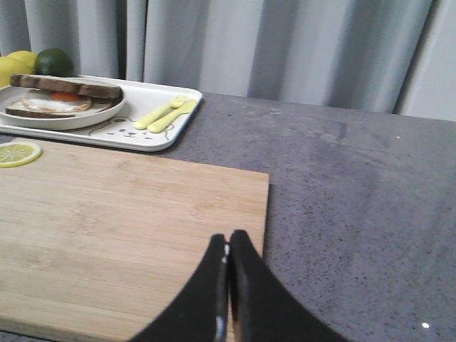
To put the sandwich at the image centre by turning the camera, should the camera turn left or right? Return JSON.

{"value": "left"}

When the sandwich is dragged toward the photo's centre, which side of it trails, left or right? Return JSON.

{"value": "left"}

